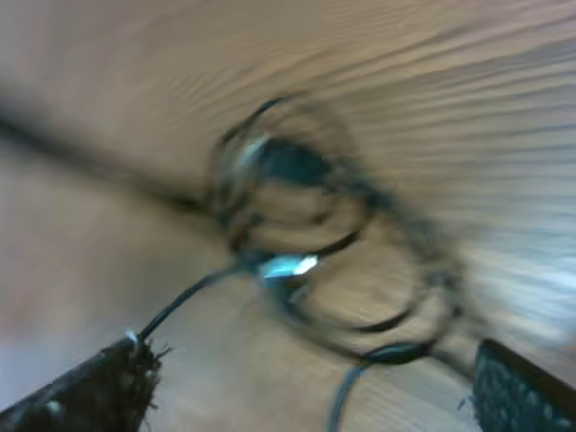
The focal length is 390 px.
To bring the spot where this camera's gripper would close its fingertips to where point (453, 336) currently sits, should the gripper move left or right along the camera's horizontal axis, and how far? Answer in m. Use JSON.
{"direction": "right", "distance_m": 0.074}

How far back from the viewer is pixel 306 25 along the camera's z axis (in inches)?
12.01

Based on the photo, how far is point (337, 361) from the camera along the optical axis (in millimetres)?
229

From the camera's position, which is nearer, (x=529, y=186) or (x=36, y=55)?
(x=529, y=186)

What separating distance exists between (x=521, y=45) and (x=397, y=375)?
183 millimetres

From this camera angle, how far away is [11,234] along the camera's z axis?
2.505ft

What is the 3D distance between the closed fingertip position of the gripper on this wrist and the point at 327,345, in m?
0.149

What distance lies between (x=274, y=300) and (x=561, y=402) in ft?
0.727

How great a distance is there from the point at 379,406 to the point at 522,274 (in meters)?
0.102

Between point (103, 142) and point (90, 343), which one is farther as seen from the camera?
point (103, 142)

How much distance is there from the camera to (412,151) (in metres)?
0.220

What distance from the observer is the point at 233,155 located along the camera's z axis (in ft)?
1.106

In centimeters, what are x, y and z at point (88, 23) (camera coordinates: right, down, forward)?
(-34.7, -33.7, 70.2)

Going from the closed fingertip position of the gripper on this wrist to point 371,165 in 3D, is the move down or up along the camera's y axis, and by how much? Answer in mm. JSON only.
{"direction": "up", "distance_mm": 66}

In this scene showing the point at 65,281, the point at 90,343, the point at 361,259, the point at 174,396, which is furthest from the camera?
the point at 65,281

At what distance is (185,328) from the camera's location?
33.8cm

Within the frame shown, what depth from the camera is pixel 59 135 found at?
0.685 m

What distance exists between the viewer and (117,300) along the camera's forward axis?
430 mm

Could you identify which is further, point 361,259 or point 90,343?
point 90,343

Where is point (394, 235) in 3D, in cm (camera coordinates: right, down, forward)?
(6.1, 1.1, 21.9)

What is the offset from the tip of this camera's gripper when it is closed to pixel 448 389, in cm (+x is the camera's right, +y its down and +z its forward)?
(7.1, 5.0, 8.9)

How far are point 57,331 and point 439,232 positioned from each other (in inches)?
20.44

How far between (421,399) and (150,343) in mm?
265

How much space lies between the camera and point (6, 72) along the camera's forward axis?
2.525 feet

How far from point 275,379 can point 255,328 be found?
39mm

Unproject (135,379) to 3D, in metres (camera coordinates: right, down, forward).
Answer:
(-0.032, 0.035, 0.085)

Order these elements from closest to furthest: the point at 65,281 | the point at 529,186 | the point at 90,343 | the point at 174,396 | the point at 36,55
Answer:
the point at 529,186 < the point at 174,396 < the point at 90,343 < the point at 65,281 < the point at 36,55
